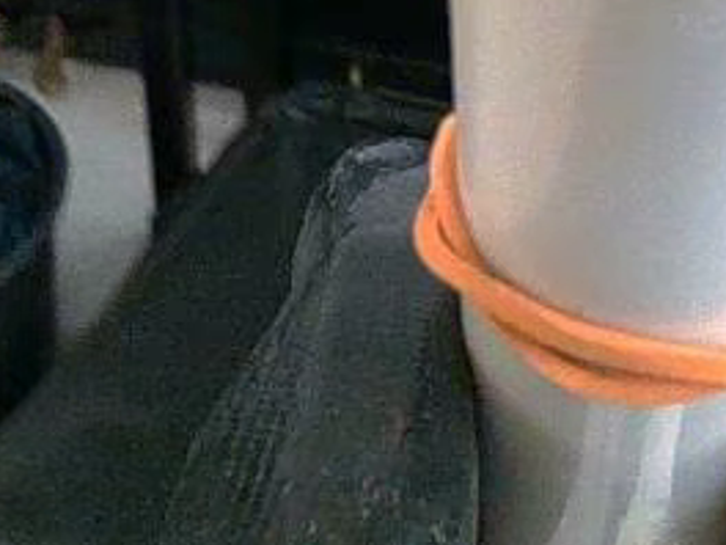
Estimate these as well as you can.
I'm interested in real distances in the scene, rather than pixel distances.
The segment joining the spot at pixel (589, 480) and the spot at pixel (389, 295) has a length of 17 millimetres.
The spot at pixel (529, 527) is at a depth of 76 millimetres.
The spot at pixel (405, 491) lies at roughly 64 millimetres from the camera.
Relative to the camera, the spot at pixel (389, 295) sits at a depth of 75 millimetres.
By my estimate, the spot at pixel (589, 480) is 69 millimetres from the camera.
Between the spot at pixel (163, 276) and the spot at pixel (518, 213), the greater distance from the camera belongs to the spot at pixel (163, 276).
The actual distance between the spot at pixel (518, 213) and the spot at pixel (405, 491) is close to 17 millimetres.
